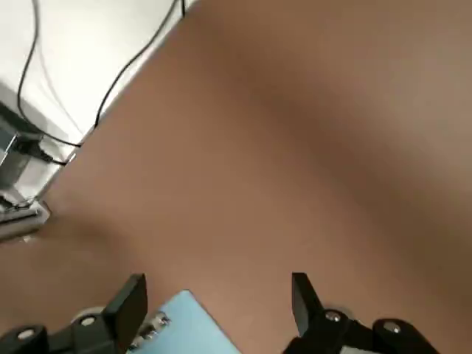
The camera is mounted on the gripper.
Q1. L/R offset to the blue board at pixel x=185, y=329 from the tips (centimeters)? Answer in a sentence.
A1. To be in line with the blue board at pixel x=185, y=329, the fingertips should slide 8.1 centimeters to the left.

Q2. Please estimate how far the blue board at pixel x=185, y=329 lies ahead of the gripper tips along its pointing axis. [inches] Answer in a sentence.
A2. Along the gripper's pointing direction, the blue board at pixel x=185, y=329 lies ahead of the fingertips by 12.0 inches.

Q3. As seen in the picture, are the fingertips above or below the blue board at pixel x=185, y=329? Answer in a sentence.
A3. The fingertips appear above the blue board at pixel x=185, y=329 in the picture.

